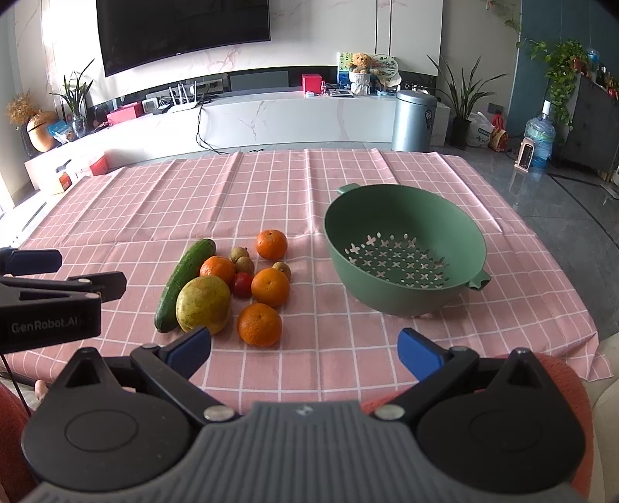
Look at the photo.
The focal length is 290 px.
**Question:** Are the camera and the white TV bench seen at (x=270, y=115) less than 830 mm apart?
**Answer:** No.

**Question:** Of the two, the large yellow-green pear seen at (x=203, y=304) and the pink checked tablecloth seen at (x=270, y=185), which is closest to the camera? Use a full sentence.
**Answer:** Of the large yellow-green pear seen at (x=203, y=304) and the pink checked tablecloth seen at (x=270, y=185), nearest the camera position is the large yellow-green pear.

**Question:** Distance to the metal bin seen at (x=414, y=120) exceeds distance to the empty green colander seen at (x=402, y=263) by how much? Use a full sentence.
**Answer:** Relative to the camera, the metal bin seen at (x=414, y=120) is deeper than the empty green colander seen at (x=402, y=263) by 1077 mm.

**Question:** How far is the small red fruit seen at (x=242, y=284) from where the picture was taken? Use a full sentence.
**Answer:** The small red fruit seen at (x=242, y=284) appears at a camera distance of 344 mm.

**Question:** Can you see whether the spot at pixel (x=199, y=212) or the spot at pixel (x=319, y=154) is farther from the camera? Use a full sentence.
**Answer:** For the spot at pixel (x=199, y=212) versus the spot at pixel (x=319, y=154), the deeper object is the spot at pixel (x=319, y=154).

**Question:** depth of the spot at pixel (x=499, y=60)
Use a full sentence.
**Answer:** The picture puts the spot at pixel (x=499, y=60) at a depth of 1502 mm.

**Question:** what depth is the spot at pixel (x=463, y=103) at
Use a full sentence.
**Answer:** Seen from the camera, the spot at pixel (x=463, y=103) lies at a depth of 1639 mm.

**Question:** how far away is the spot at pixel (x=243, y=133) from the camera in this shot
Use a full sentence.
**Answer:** The range from the camera to the spot at pixel (x=243, y=133) is 1719 mm.

